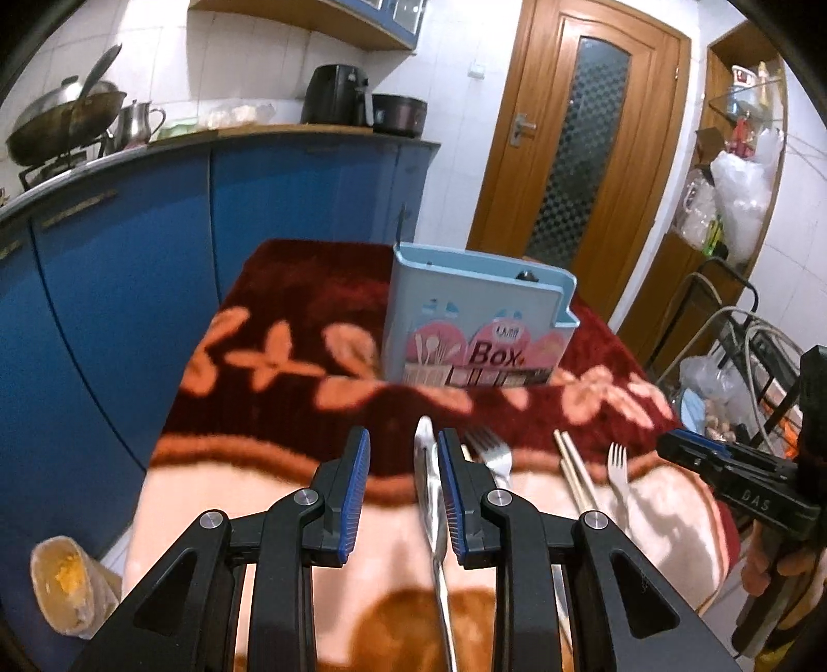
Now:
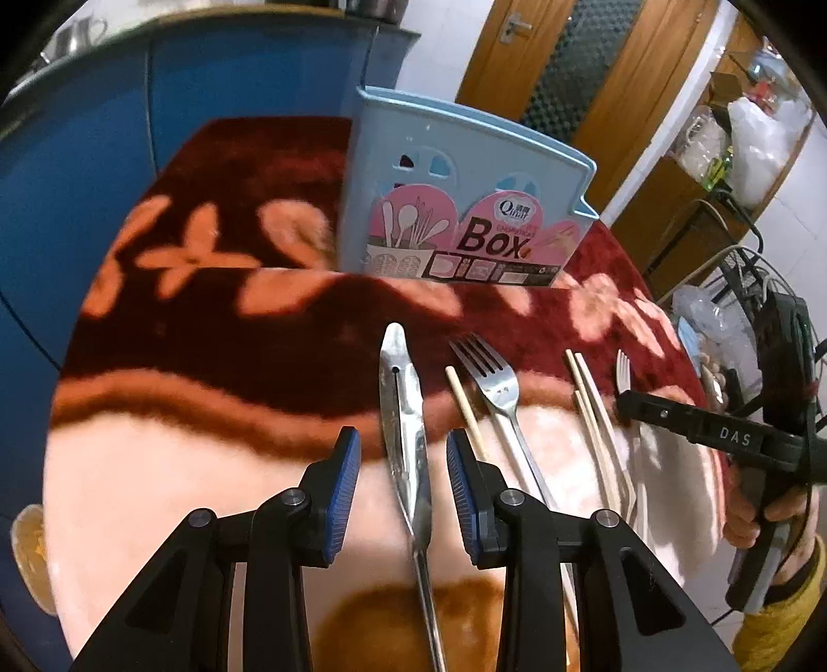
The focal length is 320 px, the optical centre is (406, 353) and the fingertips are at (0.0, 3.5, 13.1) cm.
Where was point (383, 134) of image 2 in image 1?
[413, 288]
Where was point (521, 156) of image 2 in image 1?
[508, 294]
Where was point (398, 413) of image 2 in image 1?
[426, 476]
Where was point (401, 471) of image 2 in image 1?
[427, 512]
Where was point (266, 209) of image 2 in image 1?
[328, 331]
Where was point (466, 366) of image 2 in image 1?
[474, 446]
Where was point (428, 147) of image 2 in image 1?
[443, 295]
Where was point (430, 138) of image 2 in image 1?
[444, 289]
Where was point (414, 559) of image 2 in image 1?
[435, 571]
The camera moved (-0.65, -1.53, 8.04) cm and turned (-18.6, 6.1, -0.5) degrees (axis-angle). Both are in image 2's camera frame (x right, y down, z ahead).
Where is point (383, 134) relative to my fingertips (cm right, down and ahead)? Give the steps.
In image 1: (413, 288)
Lens distortion: too large to triangulate
Depth by eye ≈ 13.1 cm
Right of the camera ≈ -1.1 cm
Down from the camera ≈ -10.8 cm
From the fingertips = (right, down, depth) - fingertips = (-1.1, -10.8, 13.1) - (0.0, 3.5, 13.1) = (-1.1, -14.3, 0.0) cm
Between the fingers? no
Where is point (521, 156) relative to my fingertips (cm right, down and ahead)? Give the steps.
In image 1: (508, 294)
Lens distortion: too large to triangulate
Depth by eye ≈ 14.5 cm
Right of the camera ≈ 6.4 cm
Down from the camera ≈ -11.0 cm
From the fingertips = (right, down, depth) - fingertips = (6.4, -11.0, 14.5) - (0.0, 3.5, 13.1) = (6.4, -14.5, 1.4) cm
Between the fingers? no
